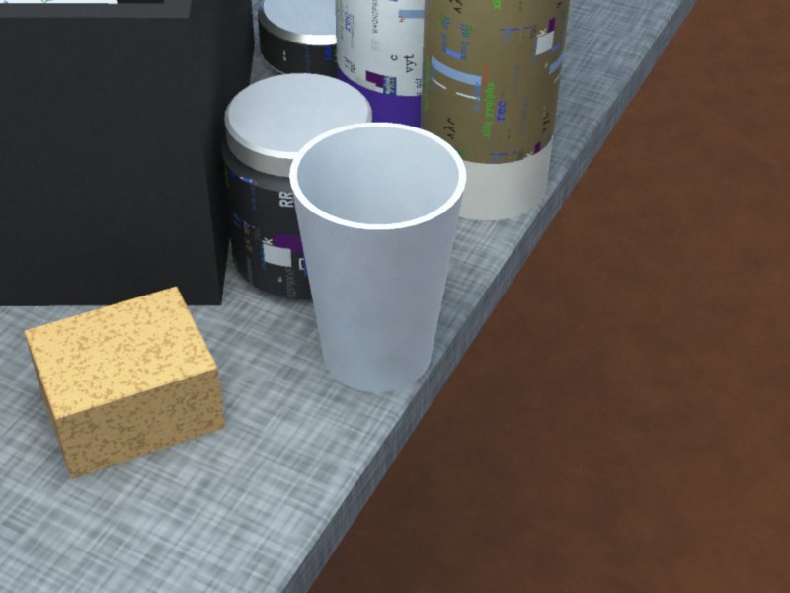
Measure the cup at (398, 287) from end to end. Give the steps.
Real size ≈ 12.8 cm
Endpoints: (368, 122), (416, 380)
Size in the image = sqrt((416 - 368)^2 + (380 - 122)^2) = 262 px
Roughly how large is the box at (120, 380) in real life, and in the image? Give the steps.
Real size ≈ 7.5 cm
Endpoints: (45, 405), (208, 351)
Size in the image = sqrt((208 - 45)^2 + (405 - 351)^2) = 172 px
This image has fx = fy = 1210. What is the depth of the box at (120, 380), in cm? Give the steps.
Distance from the camera = focal length * real size / size in the image = 1210 * 7.5 / 172 = 52.8 cm
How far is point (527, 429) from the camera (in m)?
1.77
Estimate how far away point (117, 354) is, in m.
0.55
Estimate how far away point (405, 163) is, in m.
0.57
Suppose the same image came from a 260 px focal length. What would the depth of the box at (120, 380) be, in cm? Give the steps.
Distance from the camera = focal length * real size / size in the image = 260 * 7.5 / 172 = 11.3 cm
